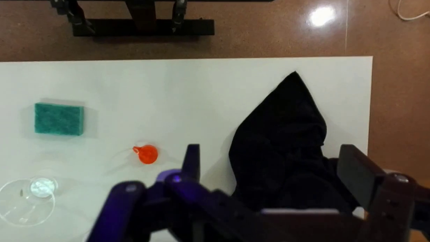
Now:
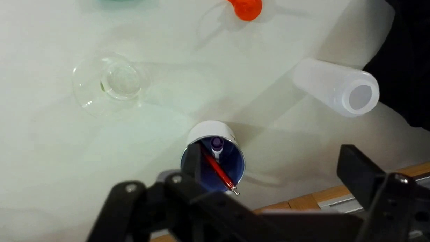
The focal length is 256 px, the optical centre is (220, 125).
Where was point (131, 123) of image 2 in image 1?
[38, 221]
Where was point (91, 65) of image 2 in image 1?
[18, 174]
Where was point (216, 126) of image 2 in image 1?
hidden
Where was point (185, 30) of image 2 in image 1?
[100, 161]
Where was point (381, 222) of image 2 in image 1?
on the gripper
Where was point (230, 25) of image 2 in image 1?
[134, 163]
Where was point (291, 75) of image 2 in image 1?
hidden
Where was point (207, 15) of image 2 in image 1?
[119, 154]
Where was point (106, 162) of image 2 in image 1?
out of view
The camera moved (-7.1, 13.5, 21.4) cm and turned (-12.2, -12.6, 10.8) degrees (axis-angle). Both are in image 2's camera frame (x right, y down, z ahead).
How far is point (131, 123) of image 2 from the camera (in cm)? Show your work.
Same point in image 1: (38, 221)
Lens distortion: small
With the camera's turn undone = (38, 221) rotated by (12.2, 12.6, -10.8) degrees = (132, 178)
Disparity in y = 178 - 123 = 55 px
Pixels from centre = 178 - 125 = 53 px
Depth = (focal length * move down - pixels from centre * move ahead) / disparity = (256 * 13.5 - 53 * 21.4) / 55 = (3456 - 1134.2) / 55 = 2321.8 / 55 = 42.2 cm
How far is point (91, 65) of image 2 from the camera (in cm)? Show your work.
Same point in image 1: (18, 174)
Lens distortion: small
With the camera's turn undone = (18, 174) rotated by (12.2, 12.6, -10.8) degrees = (106, 143)
Disparity in y = 143 - 65 = 78 px
Pixels from centre = 143 - 125 = 18 px
Depth = (focal length * move down - pixels from centre * move ahead) / disparity = (256 * 13.5 - 18 * 21.4) / 78 = (3456 - 385.2) / 78 = 3070.8 / 78 = 39.4 cm
